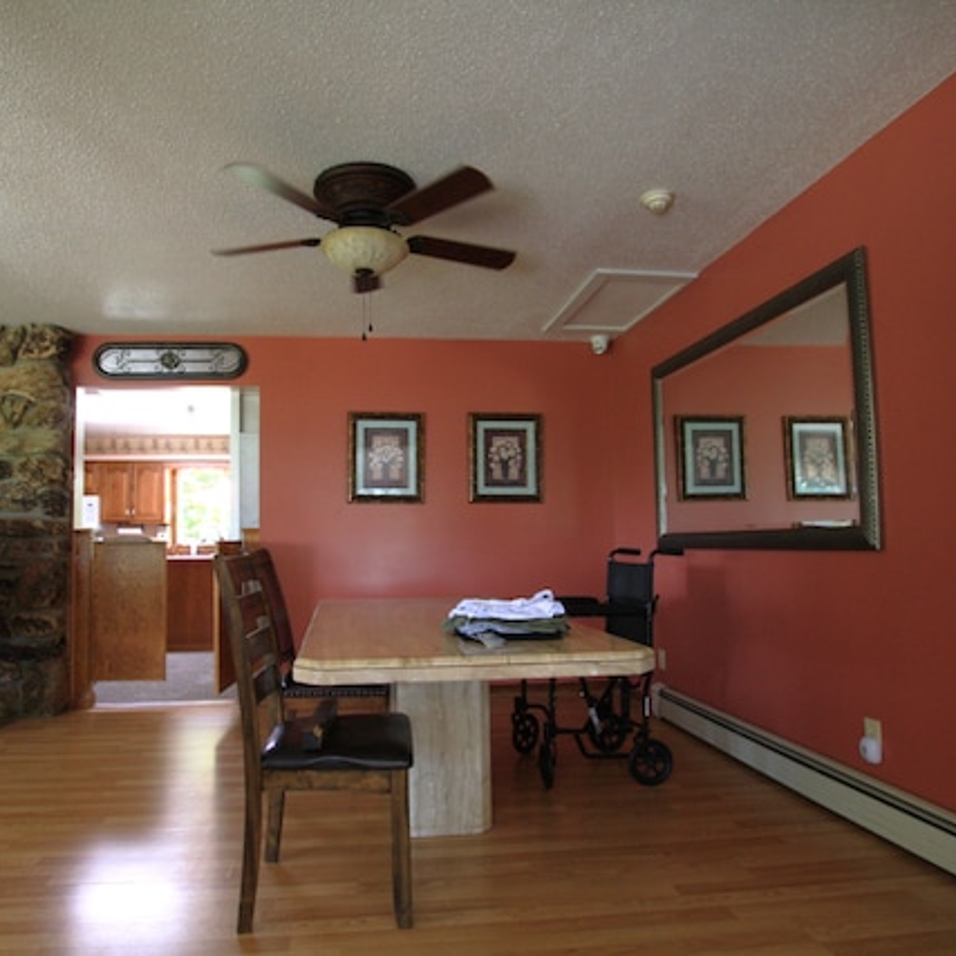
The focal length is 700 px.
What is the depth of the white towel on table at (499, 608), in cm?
201.4
